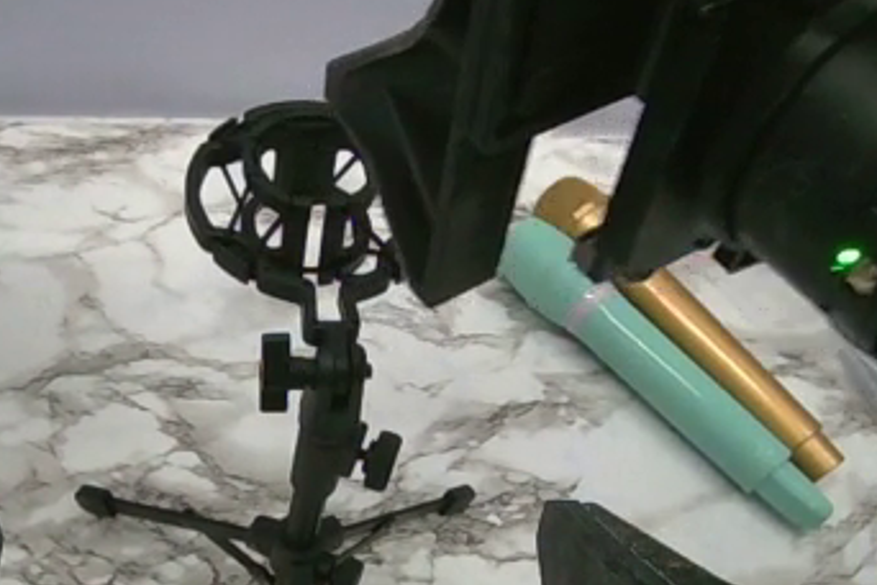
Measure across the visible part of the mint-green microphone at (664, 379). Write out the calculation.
Physical size ≈ 3.4 cm
Edges: (644, 400), (687, 356)
Size in pixels = √((687 - 644)² + (400 - 356)²) = 62 px
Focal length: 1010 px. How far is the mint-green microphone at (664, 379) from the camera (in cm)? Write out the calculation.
Distance = focal length · physical size / size in pixels = 1010 · 3.4 / 62 = 55.4 cm
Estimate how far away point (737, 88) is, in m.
0.186
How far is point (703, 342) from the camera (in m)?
0.574
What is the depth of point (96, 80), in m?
0.656
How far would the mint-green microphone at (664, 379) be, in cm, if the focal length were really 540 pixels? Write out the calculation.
Distance = focal length · physical size / size in pixels = 540 · 3.4 / 62 = 29.6 cm
